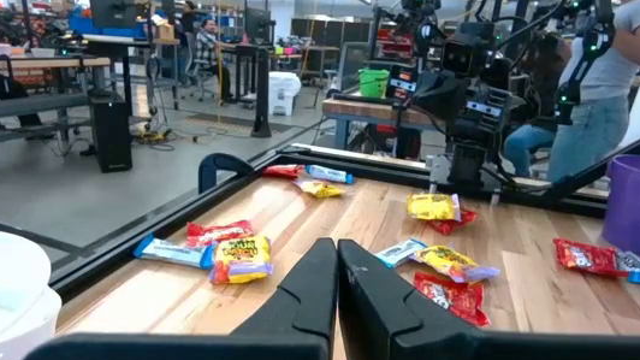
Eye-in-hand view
Distance of the surface at (639,187) from the lens, in millimeters?
Answer:
530 millimetres.
Distance of the surface at (454,63) from the lens, in millimeters?
Answer:
569 millimetres.
Distance of the surface at (347,16) from the lens, in millimeters?
Answer:
5296 millimetres.
Distance of the surface at (195,117) from the lens, in millimeters?
Answer:
5292 millimetres.
Distance of the surface at (197,148) from the lens, in millimeters?
Answer:
4053 millimetres.
Distance of the surface at (519,328) from the lens, in millimeters?
Answer:
379 millimetres.
